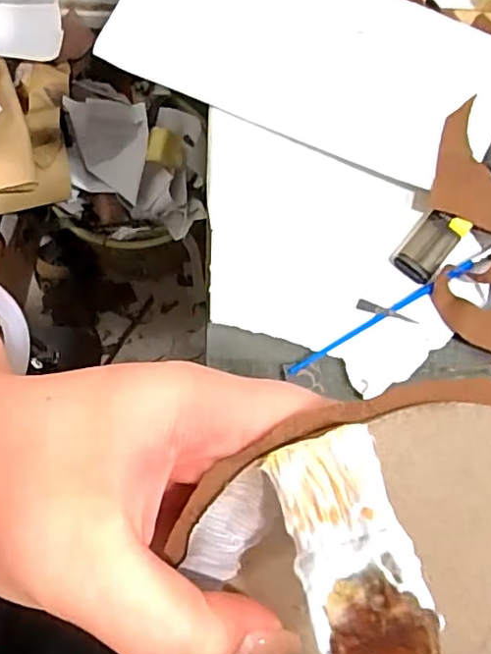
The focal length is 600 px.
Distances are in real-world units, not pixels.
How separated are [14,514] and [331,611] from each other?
7.7 cm

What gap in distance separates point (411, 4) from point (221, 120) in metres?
0.143

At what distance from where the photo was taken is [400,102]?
37.0cm

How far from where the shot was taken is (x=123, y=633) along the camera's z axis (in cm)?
14.4

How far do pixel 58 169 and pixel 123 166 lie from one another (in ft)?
0.319

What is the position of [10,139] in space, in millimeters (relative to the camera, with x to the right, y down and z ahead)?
(-284, -224, 691)

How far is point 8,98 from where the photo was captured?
0.701 m

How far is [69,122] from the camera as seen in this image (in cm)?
74.1

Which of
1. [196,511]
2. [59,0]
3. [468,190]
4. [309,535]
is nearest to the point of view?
[309,535]

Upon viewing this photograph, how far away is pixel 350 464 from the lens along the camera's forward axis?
14.4 centimetres

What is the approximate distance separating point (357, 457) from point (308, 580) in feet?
0.099

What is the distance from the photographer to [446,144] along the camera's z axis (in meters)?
0.368

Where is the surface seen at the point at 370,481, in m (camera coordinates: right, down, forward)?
(0.028, 0.036, 0.141)

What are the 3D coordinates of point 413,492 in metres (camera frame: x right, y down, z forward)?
(0.040, 0.040, 0.150)

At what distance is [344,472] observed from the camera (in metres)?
0.144

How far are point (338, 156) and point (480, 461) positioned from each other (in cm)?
25.8

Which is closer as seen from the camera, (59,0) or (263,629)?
(263,629)

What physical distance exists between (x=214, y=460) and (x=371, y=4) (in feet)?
1.124

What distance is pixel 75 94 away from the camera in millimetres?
739

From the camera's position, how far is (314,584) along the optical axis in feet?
0.448

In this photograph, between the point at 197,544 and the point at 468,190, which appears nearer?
the point at 197,544

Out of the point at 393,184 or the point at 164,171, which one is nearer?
the point at 393,184

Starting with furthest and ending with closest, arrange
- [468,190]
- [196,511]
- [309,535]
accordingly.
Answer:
[468,190] → [196,511] → [309,535]
